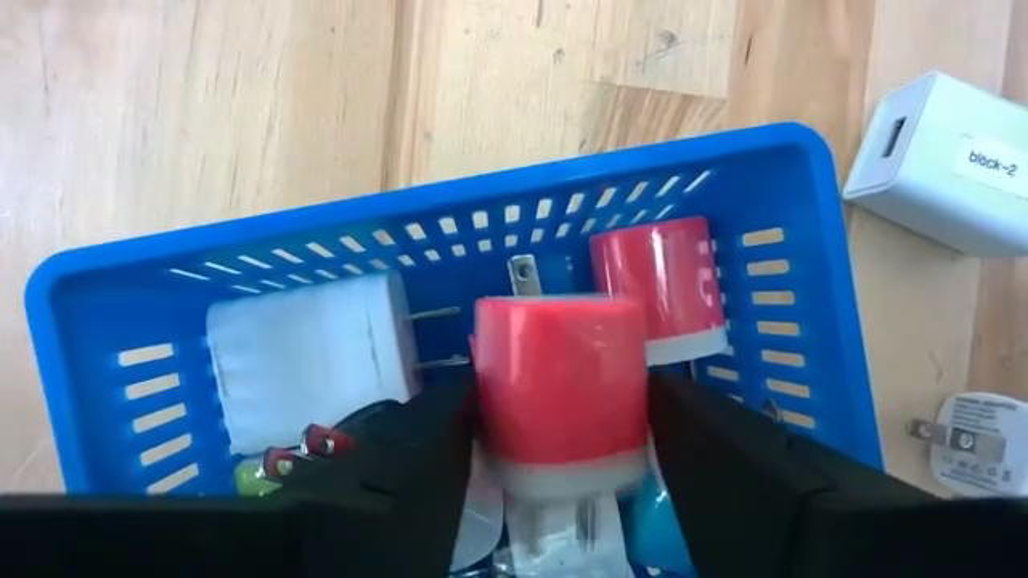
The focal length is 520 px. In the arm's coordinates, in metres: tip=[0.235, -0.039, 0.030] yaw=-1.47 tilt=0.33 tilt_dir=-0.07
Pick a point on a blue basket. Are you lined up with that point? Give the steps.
Blue basket: pixel (119, 296)
Where the gripper would land: (566, 384)
Error right in the image ≈ -0.089 m
Error up in the image ≈ 0.019 m
Image right, in the arm's axes = (cos(yaw), sin(yaw)) = (cos(-1.47), sin(-1.47)) = (0.101, -0.995)
Image up, in the arm's axes = (-sin(yaw), cos(yaw)) = (0.995, 0.101)
Move = error right · image right + error up · image up = -0.089 · (0.101, -0.995) + 0.019 · (0.995, 0.101) = (0.010, 0.090) m
Target = tip + move = (0.235, -0.039) + (0.010, 0.090) = (0.245, 0.051) m
Length of the move = √(0.010² + 0.090²) = 0.091 m
Lined up (within 0.02 m)? 0.091 ≥ 0.02, so no
